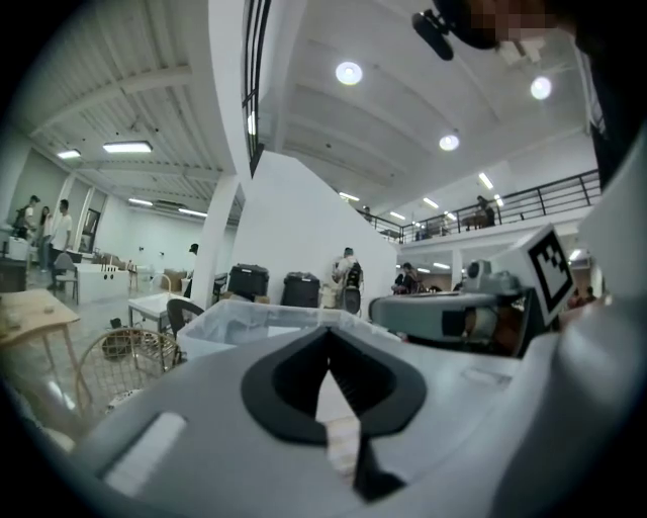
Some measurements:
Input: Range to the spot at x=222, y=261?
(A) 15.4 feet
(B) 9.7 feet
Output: (A) 15.4 feet
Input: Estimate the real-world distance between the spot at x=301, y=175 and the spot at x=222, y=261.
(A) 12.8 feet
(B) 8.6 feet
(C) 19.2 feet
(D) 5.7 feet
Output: (A) 12.8 feet
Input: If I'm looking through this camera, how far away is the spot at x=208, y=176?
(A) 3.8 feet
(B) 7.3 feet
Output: (B) 7.3 feet
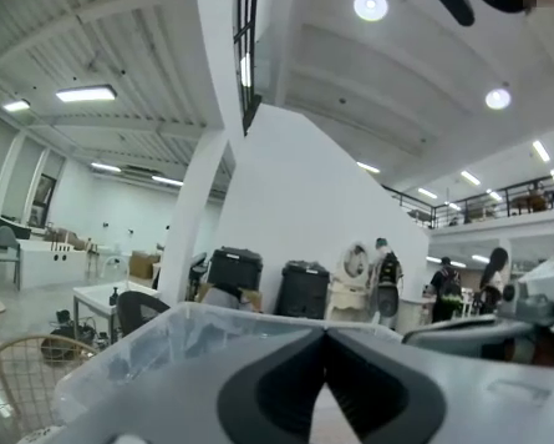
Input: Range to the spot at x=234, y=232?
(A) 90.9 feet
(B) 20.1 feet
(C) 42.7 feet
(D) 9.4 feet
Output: (D) 9.4 feet
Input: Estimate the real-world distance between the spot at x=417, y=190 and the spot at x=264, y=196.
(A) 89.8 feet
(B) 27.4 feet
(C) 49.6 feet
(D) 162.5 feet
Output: (B) 27.4 feet
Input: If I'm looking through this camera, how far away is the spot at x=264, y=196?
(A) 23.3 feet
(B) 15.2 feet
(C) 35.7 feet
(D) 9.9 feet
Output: (D) 9.9 feet
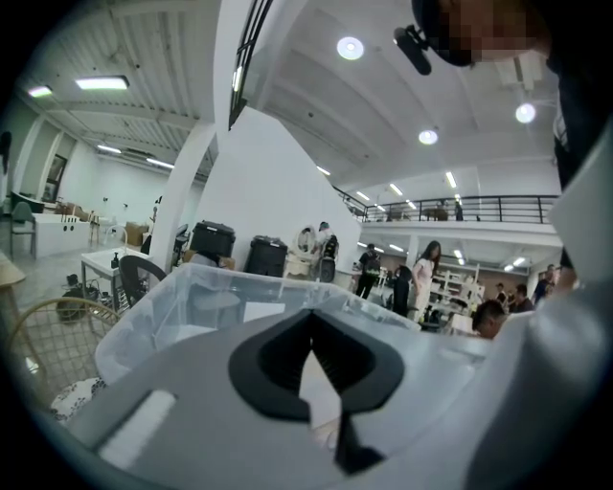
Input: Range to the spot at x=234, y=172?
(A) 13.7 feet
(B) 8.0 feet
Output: (B) 8.0 feet
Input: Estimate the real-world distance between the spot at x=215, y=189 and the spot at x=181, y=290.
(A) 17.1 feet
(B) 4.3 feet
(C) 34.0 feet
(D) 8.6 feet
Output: (D) 8.6 feet
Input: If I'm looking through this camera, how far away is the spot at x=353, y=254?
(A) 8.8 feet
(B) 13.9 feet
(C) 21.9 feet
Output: (B) 13.9 feet
